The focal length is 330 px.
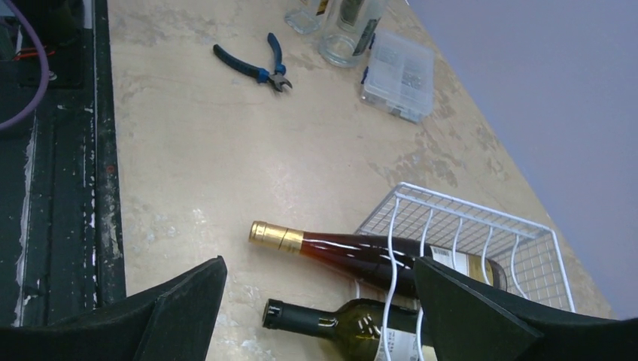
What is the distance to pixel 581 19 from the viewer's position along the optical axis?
54.6 centimetres

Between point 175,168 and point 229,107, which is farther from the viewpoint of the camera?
point 229,107

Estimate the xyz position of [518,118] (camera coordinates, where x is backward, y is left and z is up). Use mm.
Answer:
(-663, -397, 135)

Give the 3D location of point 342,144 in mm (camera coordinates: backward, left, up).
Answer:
(-555, -30, 67)

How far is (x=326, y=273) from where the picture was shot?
1.416 ft

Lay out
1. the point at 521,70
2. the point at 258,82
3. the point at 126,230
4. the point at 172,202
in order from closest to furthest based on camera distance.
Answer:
the point at 126,230, the point at 172,202, the point at 258,82, the point at 521,70

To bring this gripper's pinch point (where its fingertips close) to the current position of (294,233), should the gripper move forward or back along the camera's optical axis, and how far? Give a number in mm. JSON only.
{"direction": "forward", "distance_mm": 247}

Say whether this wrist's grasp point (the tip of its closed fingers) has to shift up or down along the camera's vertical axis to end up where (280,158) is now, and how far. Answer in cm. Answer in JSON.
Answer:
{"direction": "up", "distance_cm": 7.6}

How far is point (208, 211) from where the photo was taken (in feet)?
1.402

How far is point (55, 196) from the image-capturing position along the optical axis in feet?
1.236

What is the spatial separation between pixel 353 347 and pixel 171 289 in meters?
0.281

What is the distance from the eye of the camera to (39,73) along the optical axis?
44.3 cm

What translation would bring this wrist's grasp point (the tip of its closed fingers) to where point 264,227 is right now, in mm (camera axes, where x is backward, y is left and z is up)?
(-243, 70, -15)

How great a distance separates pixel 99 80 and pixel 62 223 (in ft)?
0.759

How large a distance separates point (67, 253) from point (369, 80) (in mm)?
516

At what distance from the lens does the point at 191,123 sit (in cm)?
48.8

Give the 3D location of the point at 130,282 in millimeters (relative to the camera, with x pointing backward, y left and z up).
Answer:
(-360, 217, -109)

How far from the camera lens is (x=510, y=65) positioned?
666 millimetres

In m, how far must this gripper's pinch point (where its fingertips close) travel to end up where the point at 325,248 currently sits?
0.249

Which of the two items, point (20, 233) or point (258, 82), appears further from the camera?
point (258, 82)

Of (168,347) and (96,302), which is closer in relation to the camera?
(168,347)

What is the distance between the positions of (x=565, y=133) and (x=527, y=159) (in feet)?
0.275

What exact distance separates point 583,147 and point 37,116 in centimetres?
84.0

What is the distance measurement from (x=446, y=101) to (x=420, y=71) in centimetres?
9.8

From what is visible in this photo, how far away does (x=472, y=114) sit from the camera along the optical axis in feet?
2.340

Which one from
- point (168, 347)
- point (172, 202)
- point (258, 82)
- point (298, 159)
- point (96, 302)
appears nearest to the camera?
point (168, 347)

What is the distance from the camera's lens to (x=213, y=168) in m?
0.461
